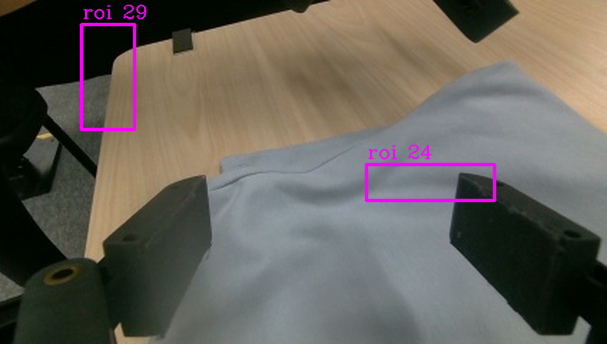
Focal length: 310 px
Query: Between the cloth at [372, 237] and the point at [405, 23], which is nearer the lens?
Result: The cloth at [372, 237].
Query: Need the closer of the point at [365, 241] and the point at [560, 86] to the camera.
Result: The point at [365, 241].
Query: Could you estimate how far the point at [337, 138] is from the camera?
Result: 0.215 m.
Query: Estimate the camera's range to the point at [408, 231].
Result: 0.167 m.
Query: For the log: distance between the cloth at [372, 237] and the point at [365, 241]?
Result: 0.005 m.
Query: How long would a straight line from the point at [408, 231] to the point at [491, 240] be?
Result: 0.087 m.
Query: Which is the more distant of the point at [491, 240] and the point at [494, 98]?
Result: The point at [494, 98].
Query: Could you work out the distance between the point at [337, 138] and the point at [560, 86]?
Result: 0.174 m.
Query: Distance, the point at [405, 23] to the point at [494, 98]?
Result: 0.155 m.
